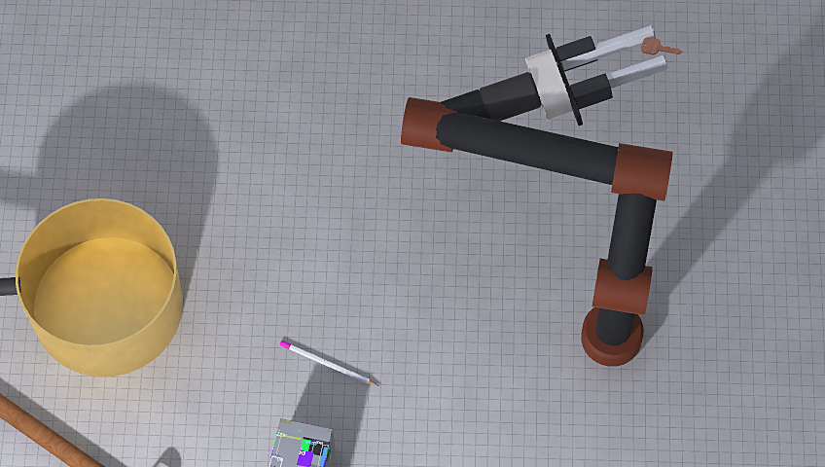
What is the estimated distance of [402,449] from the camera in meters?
2.89

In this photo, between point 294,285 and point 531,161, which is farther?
point 294,285

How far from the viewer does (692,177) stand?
119.69 inches

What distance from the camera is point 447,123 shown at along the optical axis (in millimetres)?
2832

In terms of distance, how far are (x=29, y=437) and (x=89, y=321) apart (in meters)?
0.17

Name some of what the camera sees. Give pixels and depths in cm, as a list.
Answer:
- key (656,47): 286.0 cm
- pot (99,286): 297.9 cm

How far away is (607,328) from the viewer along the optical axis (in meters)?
2.86

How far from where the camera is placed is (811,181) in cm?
303.7

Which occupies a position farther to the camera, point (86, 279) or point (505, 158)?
point (86, 279)

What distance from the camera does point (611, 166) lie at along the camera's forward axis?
2.73m

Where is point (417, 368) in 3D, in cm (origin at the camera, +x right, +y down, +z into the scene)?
(0.7, 17.1, 293.7)

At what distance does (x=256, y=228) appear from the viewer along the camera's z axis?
3014 millimetres

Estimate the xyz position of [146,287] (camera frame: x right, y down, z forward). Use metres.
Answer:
(-0.343, 0.070, 2.978)

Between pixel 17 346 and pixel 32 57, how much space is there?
415 millimetres

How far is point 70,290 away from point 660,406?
76.9 centimetres

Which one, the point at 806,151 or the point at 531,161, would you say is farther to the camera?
the point at 806,151

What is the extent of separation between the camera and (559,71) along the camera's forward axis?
9.374 feet

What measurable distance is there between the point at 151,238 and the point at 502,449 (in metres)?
0.52
